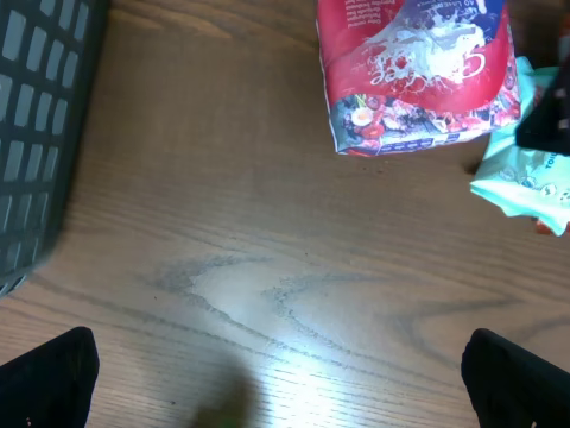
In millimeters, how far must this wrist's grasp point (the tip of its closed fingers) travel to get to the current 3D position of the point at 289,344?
263

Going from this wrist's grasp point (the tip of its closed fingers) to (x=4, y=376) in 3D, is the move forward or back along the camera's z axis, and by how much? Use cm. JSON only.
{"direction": "back", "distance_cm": 2.7}

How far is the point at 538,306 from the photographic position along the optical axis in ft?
1.09

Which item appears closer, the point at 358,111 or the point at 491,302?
the point at 358,111

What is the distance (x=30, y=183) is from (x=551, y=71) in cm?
39.8

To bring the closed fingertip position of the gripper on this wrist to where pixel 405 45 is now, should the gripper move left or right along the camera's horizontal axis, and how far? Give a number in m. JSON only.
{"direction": "right", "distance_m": 0.085}

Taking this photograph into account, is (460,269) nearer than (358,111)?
No

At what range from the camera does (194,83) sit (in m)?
0.33

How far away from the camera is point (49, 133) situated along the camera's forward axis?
279mm

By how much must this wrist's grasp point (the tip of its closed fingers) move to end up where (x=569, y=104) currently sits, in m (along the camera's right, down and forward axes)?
(0.174, -0.100, 0.138)

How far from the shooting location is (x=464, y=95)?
0.27m

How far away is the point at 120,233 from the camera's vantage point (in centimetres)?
34.4

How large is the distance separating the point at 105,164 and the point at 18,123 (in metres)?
0.10

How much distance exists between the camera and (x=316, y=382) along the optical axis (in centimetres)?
34.6

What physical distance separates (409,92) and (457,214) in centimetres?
12.2

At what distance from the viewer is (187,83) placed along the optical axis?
335 mm

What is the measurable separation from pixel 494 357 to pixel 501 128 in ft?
0.78

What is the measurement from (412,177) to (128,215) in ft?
0.83

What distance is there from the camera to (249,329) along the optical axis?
34.5cm

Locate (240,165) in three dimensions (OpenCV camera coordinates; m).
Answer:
(-0.039, -0.042, 0.337)

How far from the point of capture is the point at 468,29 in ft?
0.86

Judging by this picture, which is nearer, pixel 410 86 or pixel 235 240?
pixel 410 86

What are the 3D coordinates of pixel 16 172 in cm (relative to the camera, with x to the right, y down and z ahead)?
(-18.1, -2.7, 25.3)

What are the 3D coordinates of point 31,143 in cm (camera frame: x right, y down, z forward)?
(-17.5, -4.9, 26.1)

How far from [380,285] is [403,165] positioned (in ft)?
0.35
